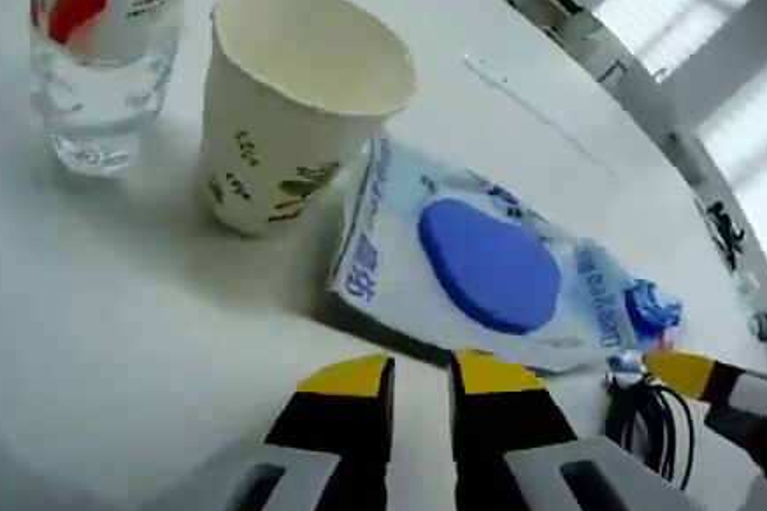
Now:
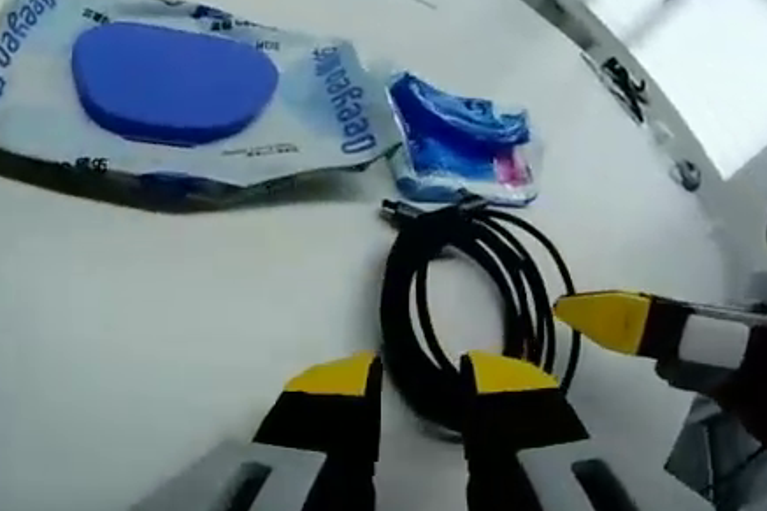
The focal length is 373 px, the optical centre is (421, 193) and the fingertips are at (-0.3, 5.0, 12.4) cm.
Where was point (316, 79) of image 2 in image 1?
[579, 277]
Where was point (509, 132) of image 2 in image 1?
[668, 318]
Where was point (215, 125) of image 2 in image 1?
[537, 321]
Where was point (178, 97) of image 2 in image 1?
[512, 293]
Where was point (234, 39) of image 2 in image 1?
[524, 229]
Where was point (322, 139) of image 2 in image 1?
[590, 334]
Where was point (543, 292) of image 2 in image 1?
[674, 440]
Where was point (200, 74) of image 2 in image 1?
[520, 271]
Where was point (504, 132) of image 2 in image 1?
[667, 320]
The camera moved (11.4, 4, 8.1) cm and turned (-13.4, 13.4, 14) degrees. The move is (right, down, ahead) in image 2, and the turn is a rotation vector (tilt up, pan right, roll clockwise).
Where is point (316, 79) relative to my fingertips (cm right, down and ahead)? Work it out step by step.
Match in image 1: (579, 277)
Lens distortion: too large to triangulate
Depth by eye ≈ 19.2 cm
Right of the camera ≈ -5.7 cm
Down from the camera ≈ -6.2 cm
From the fingertips = (right, down, depth) - fingertips = (-5.7, -6.2, 19.2) - (-0.3, 5.0, 12.4) = (-5.4, -11.2, 6.8) cm
Between the fingers? no
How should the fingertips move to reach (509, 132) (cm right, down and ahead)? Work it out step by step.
Match in image 1: (668, 318)
Lens distortion: too large to triangulate
Depth by eye ≈ 26.7 cm
Right of the camera ≈ 6.5 cm
Down from the camera ≈ -4.5 cm
From the fingertips = (right, down, depth) - fingertips = (6.5, -4.5, 26.7) - (-0.3, 5.0, 12.4) = (6.8, -9.5, 14.3) cm
Between the fingers? no
